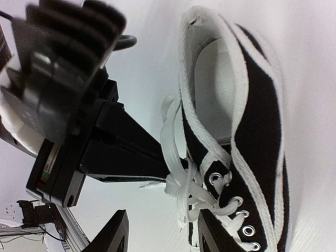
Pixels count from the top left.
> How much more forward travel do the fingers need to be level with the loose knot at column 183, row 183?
19 millimetres
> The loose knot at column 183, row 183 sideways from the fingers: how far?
13 millimetres right
